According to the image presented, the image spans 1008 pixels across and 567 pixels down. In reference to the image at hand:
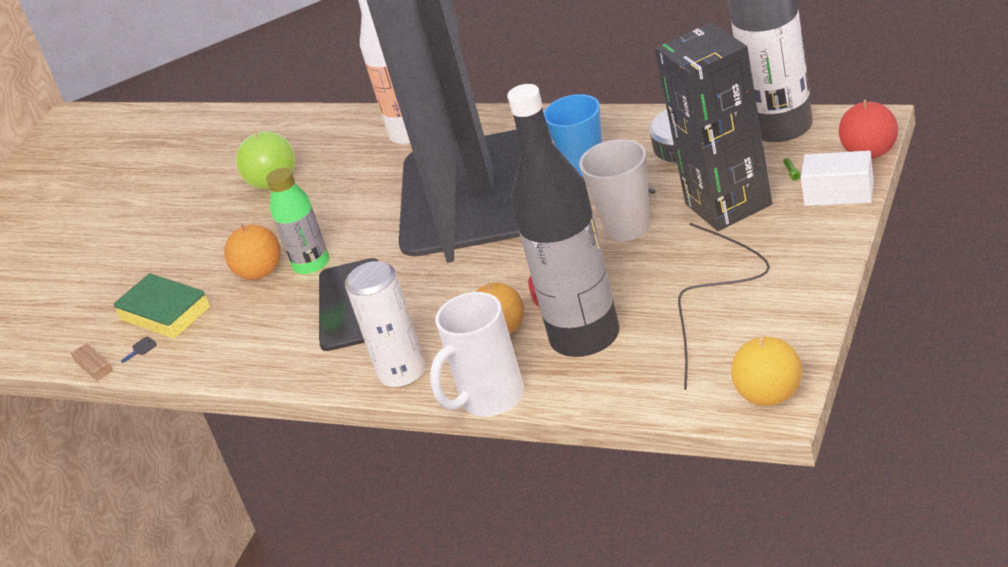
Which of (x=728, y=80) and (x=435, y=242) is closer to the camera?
(x=728, y=80)

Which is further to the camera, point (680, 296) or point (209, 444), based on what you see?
point (209, 444)

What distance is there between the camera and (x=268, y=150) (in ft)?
6.939

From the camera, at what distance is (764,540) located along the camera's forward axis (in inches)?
108.11

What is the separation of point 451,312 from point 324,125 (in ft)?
2.036

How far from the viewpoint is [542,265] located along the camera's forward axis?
1.698 metres

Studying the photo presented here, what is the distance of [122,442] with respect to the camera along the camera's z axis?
2658 mm

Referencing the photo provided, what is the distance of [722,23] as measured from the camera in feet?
13.325

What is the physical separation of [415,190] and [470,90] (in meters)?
0.155

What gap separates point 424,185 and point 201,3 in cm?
293.5

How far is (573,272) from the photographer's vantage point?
5.569 ft

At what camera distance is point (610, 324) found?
175.8 centimetres

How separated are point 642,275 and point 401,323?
280mm

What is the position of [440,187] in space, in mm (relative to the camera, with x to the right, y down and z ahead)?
(-67, -101, 1791)

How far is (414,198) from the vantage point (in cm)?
204.9

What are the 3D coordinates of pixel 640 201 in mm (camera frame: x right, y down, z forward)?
(150, -91, 1873)

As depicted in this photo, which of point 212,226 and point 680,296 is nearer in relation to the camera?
point 680,296
